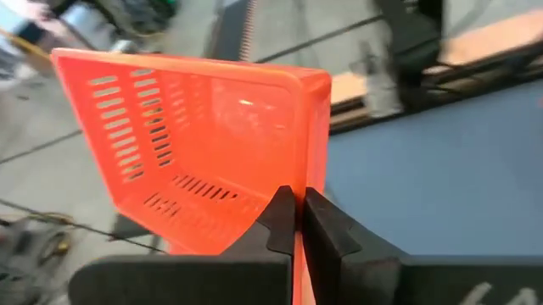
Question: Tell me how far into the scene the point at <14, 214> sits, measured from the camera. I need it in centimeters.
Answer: 268.8 centimeters.

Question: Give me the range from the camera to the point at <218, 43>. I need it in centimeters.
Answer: 297.4 centimeters.

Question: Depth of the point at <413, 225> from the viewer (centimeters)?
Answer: 41.8 centimeters.

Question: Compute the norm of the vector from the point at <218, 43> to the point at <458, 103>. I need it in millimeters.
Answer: 2875 millimeters.

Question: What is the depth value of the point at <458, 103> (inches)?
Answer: 19.7 inches.

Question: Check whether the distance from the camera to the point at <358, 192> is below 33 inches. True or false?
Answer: True.

